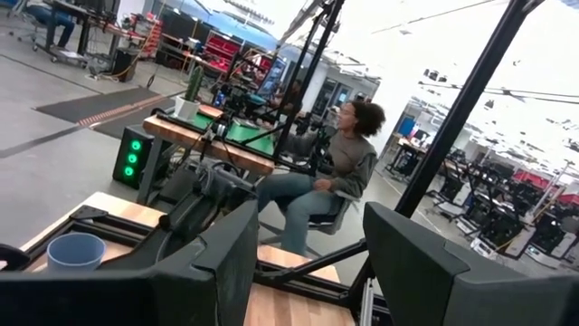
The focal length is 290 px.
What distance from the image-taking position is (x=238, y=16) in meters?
5.17

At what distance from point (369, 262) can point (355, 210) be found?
11.180 feet

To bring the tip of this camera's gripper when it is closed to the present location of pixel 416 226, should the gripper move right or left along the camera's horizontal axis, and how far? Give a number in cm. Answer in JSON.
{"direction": "right", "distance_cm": 2.6}

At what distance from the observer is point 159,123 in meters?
1.68

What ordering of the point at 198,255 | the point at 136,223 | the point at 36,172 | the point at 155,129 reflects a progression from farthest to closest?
the point at 36,172 > the point at 155,129 > the point at 136,223 > the point at 198,255

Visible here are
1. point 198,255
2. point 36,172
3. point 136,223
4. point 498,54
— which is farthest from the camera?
point 36,172

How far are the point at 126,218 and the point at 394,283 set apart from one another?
0.84 m

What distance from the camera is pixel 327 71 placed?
17.382ft

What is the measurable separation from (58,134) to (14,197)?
114.4 cm

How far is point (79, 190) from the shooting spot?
7.134ft

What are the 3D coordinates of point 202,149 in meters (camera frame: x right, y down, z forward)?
(-0.518, -0.090, 1.700)

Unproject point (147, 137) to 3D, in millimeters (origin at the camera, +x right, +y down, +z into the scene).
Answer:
(-1170, -228, 2362)

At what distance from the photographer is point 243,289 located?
0.277 feet

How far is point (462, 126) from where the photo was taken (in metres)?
0.66

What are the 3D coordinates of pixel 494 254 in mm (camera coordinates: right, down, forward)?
(3147, 1374, 4500)

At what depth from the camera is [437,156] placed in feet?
2.25

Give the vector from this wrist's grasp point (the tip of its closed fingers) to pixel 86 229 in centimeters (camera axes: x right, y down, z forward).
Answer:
(-48.6, 13.0, 56.4)

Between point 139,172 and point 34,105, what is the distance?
1787mm

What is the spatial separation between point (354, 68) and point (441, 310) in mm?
5542

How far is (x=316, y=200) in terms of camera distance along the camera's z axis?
1788 mm

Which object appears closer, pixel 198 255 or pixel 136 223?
pixel 198 255

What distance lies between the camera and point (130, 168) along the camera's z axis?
2.44m

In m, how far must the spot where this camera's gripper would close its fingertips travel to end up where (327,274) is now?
0.85

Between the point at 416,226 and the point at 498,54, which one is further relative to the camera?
the point at 498,54

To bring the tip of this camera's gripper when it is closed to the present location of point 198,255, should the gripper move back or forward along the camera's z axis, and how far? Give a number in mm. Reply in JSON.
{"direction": "back", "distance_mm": 43}

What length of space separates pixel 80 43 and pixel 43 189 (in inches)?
159.75

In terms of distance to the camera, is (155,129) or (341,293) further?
(155,129)
